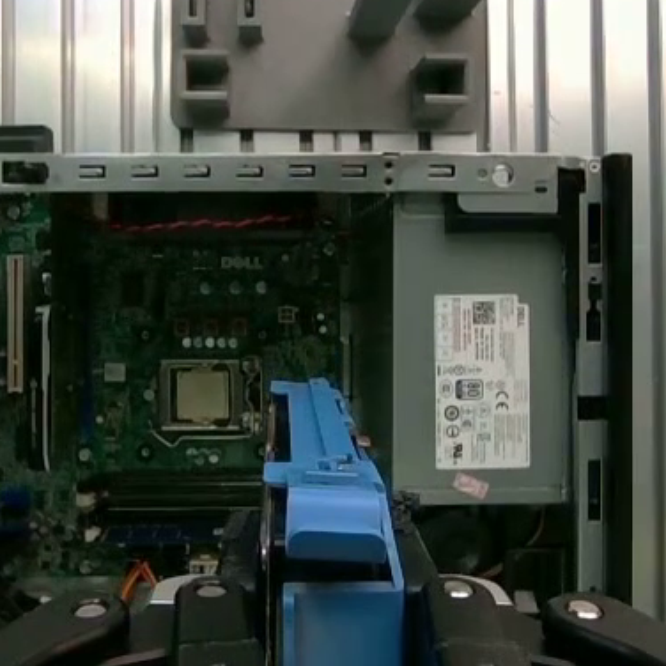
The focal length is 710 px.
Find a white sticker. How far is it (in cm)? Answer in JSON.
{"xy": [480, 328], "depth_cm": 31.2}
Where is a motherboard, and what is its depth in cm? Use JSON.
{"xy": [126, 344], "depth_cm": 44.8}
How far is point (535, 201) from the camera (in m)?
0.301
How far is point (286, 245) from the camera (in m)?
0.451
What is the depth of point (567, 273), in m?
0.310
